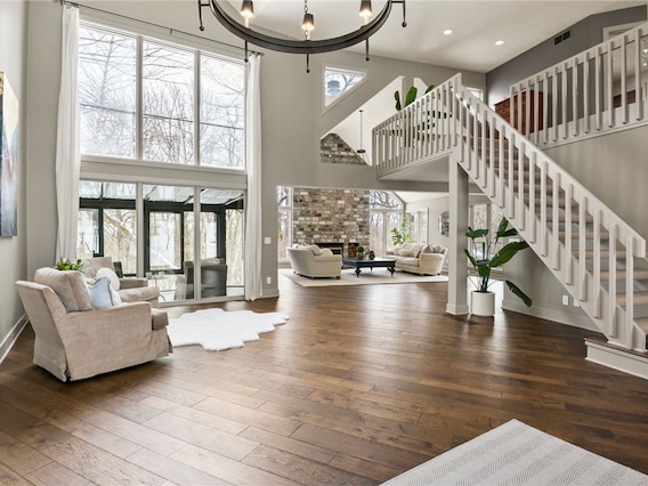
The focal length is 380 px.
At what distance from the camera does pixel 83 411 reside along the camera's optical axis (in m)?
2.49

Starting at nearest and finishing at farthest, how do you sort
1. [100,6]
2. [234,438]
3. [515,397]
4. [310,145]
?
1. [234,438]
2. [515,397]
3. [100,6]
4. [310,145]

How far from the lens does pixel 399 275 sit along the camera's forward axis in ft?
34.1

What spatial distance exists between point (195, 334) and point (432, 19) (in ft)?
21.6

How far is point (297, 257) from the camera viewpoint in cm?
1024

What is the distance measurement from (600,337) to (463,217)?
2.15 meters

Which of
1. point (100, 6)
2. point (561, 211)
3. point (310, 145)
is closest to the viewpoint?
point (561, 211)

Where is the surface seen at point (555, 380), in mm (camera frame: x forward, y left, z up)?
(3029, -1840, -1096)

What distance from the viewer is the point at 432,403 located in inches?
102

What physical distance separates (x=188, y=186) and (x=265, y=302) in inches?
93.1

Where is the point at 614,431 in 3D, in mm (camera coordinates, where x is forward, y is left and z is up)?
(2237, -1706, -1110)

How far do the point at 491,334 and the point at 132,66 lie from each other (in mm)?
6455

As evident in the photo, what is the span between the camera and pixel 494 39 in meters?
7.49

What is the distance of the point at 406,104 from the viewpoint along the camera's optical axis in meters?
7.70

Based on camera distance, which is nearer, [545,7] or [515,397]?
[515,397]

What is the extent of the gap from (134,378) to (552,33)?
28.9 feet

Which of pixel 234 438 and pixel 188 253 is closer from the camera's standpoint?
pixel 234 438

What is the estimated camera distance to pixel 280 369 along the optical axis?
3293mm

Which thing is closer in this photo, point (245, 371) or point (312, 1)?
point (245, 371)

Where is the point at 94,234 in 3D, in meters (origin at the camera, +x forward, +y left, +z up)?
(5.63, 3.45, 0.13)

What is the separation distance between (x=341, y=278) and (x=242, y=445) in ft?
25.4

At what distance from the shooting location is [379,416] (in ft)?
7.90

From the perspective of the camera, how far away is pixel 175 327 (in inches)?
183
